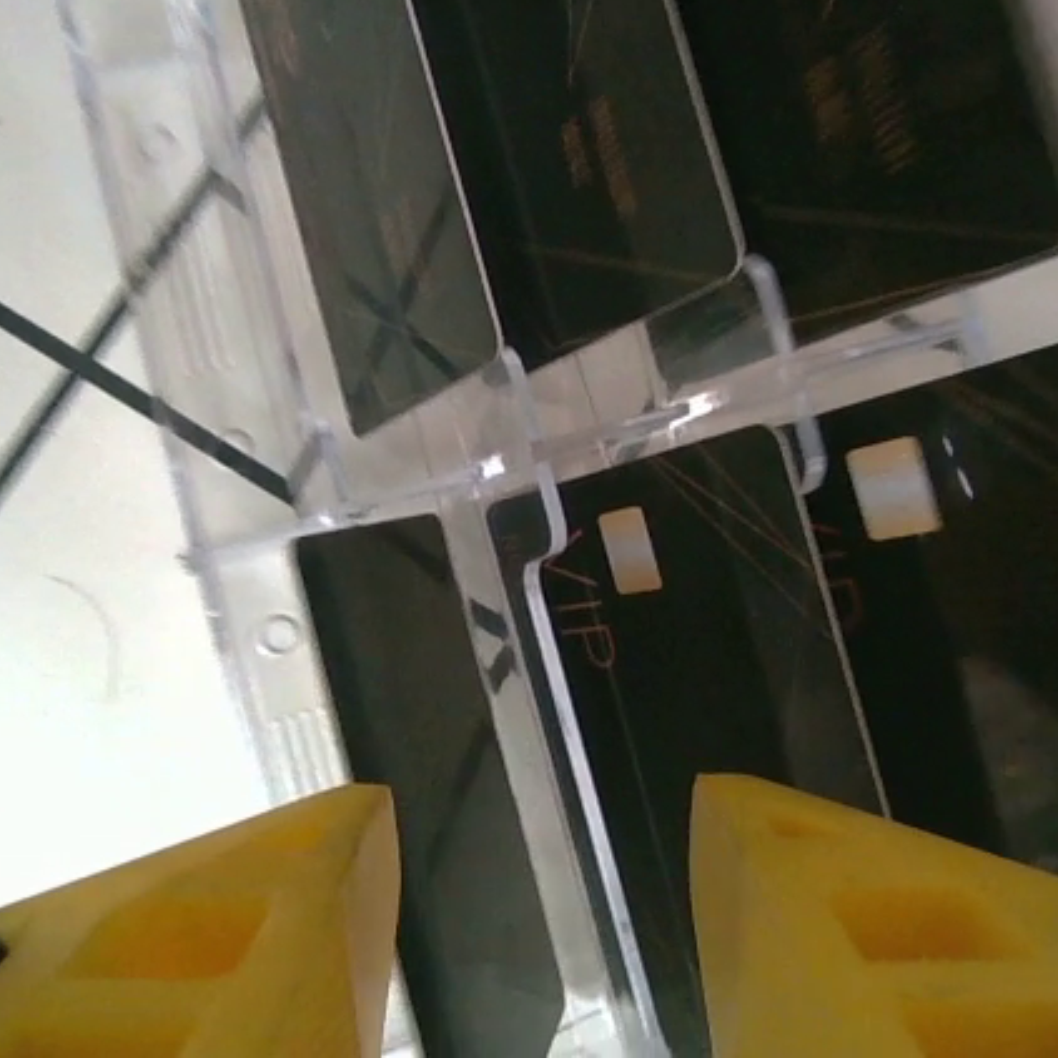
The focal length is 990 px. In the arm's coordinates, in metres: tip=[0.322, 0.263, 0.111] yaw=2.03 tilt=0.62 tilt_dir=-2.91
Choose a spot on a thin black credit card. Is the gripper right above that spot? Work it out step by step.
Thin black credit card: at (703, 668)
Going straight down, the gripper lands at: (456, 718)
Gap right in the image ≈ 0.025 m
Gap up in the image ≈ 0.013 m
Image right, in the arm's axes = (cos(yaw), sin(yaw)) = (cos(2.03), sin(2.03)) = (-0.443, 0.896)
Image up, in the arm's axes = (-sin(yaw), cos(yaw)) = (-0.896, -0.443)
Move = gap right * image right + gap up * image up = 0.025 * (-0.443, 0.896) + 0.013 * (-0.896, -0.443) = (-0.023, 0.017) m
Target = tip + move = (0.322, 0.263) + (-0.023, 0.017) = (0.299, 0.280) m
Distance to move = sqrt((-0.023)^2 + 0.017^2) = 0.029 m
Lined up (within 0.02 m)? 0.029 >= 0.02, so no
